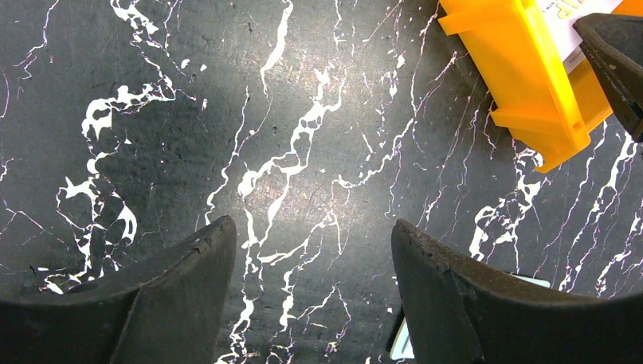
does the camera sit more than 70 millimeters from the point at (190, 243)
Yes.
Please report the distance between the lens and the point at (291, 341).
~302 millimeters.
Where along the depth axis is the point at (59, 285), counting from the camera?
~241 millimeters.
Looking at this photo, what's the depth of the point at (271, 170)?
~258 millimeters.
